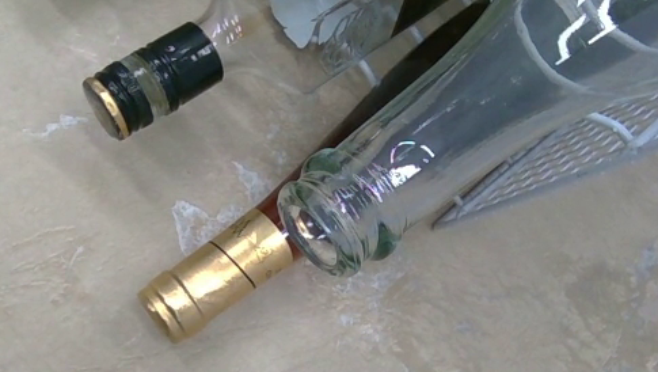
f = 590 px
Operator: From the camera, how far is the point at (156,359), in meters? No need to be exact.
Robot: Depth: 0.26 m.
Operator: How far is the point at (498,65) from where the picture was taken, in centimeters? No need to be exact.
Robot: The camera is 18 cm from the point at (498,65).
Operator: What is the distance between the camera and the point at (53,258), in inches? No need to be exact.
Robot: The depth is 10 in.
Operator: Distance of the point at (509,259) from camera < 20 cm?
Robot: Nope
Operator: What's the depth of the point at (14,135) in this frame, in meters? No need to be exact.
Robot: About 0.26 m.
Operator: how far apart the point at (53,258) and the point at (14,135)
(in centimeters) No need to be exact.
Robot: Approximately 6 cm.
